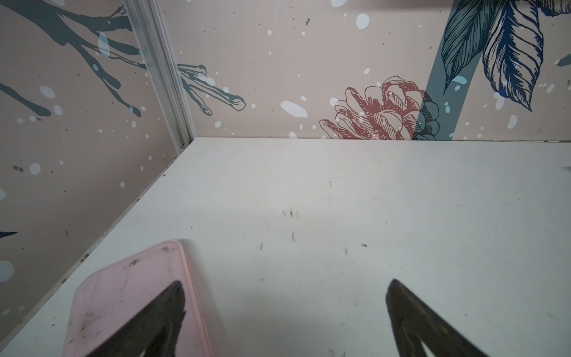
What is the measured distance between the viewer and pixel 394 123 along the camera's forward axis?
0.46 meters

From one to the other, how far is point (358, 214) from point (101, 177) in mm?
395

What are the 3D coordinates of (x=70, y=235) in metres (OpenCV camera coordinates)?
(-0.293, 0.078, 0.274)

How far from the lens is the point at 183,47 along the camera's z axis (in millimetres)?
410

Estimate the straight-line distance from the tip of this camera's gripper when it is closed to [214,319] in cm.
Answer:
12.8

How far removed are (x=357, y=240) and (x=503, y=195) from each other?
9.70 inches

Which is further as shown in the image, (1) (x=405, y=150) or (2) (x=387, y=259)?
(1) (x=405, y=150)

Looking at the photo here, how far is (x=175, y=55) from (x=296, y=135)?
307mm

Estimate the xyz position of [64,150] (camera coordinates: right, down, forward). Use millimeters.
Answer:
(-293, -31, 266)

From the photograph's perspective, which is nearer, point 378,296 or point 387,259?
point 378,296

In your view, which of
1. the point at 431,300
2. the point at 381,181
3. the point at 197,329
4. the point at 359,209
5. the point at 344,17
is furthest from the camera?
the point at 344,17

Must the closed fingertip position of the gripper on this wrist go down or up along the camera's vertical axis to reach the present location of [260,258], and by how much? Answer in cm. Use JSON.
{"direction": "down", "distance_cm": 3.8}

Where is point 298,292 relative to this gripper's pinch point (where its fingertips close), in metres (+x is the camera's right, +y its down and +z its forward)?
(0.014, 0.058, 0.101)

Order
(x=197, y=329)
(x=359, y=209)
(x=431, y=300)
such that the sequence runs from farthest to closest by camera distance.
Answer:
(x=359, y=209), (x=431, y=300), (x=197, y=329)

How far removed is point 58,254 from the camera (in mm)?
261

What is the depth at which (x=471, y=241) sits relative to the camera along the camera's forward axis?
23.6 cm

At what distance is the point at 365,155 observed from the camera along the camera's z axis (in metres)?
0.39

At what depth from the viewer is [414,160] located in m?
0.37

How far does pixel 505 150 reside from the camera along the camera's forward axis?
1.278 feet

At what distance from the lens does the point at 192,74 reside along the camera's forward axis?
1.438ft

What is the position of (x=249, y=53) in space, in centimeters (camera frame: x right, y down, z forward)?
(-7.1, -23.2, 41.1)

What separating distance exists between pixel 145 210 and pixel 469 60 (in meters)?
0.63

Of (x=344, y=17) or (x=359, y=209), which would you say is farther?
(x=344, y=17)

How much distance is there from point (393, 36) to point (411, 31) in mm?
31

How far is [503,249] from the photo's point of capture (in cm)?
22.7

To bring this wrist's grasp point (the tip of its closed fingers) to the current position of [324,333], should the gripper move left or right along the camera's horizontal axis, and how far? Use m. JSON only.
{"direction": "right", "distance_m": 0.034}

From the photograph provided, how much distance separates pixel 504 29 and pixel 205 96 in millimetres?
599
